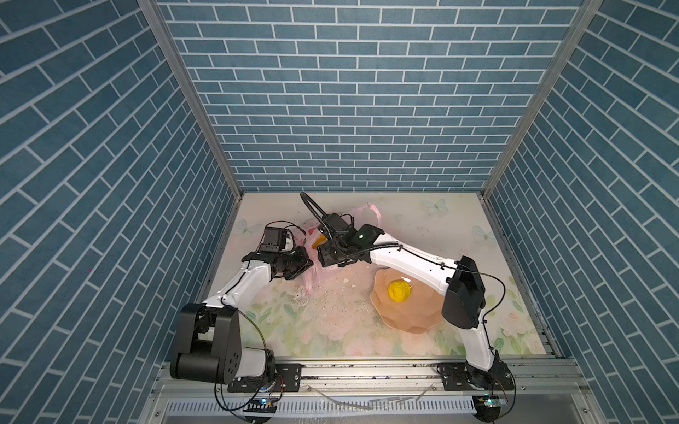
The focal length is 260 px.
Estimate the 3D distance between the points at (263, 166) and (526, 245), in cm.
112.8
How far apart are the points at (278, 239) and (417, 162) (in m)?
0.71
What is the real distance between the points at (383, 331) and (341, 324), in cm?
13.7
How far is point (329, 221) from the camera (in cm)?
63.1
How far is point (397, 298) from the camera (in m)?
0.87
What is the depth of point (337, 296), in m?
0.91
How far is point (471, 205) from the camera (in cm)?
122.0
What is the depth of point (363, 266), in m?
0.99
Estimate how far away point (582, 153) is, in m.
0.75
